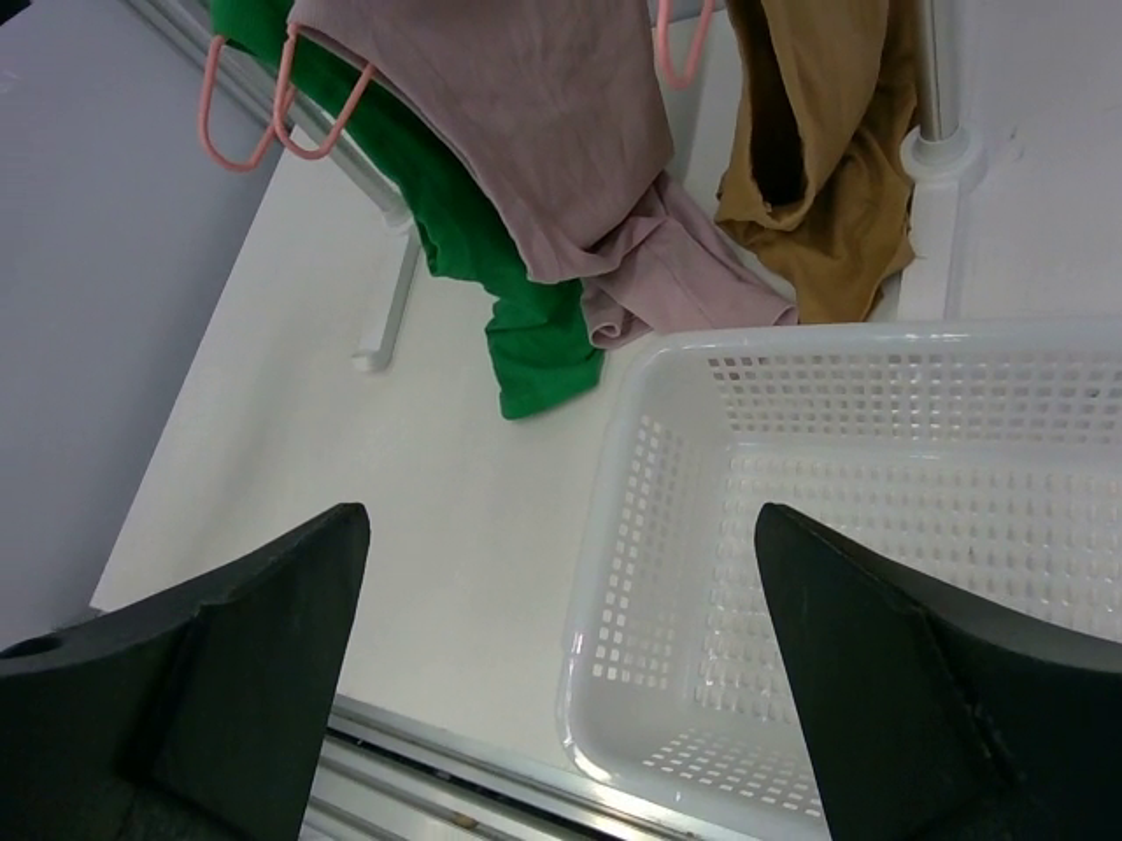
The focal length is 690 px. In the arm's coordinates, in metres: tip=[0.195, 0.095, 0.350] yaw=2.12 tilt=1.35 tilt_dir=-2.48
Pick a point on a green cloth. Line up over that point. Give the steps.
Green cloth: at (547, 363)
Where the gripper would land: (813, 672)
Error right in the picture ≈ -0.171 m
Error up in the picture ≈ 0.253 m
Picture right, in the arm's axes = (cos(yaw), sin(yaw)) = (cos(2.12), sin(2.12)) = (-0.522, 0.853)
Picture up, in the arm's axes = (-sin(yaw), cos(yaw)) = (-0.853, -0.522)
Move = error right × picture right + error up × picture up = -0.171 × (-0.522, 0.853) + 0.253 × (-0.853, -0.522) = (-0.127, -0.278) m
New position = tip + move = (0.195, 0.095) + (-0.127, -0.278) = (0.068, -0.183) m
Distance to move = √((-0.127)² + (-0.278)²) = 0.306 m
Lined up to begin with (within 0.02 m)? 0.306 ≥ 0.02, so no
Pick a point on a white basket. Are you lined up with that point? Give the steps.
White basket: at (949, 445)
Where the gripper would land: (813, 672)
Error right in the picture ≈ 0.104 m
Error up in the picture ≈ 0.125 m
Picture right, in the arm's axes = (cos(yaw), sin(yaw)) = (cos(2.12), sin(2.12)) = (-0.522, 0.853)
Picture up, in the arm's axes = (-sin(yaw), cos(yaw)) = (-0.853, -0.522)
Move = error right × picture right + error up × picture up = 0.104 × (-0.522, 0.853) + 0.125 × (-0.853, -0.522) = (-0.161, 0.023) m
New position = tip + move = (0.195, 0.095) + (-0.161, 0.023) = (0.034, 0.118) m
Distance to move = √((-0.161)² + 0.023²) = 0.163 m
Lined up (within 0.02 m)? 0.163 ≥ 0.02, so no
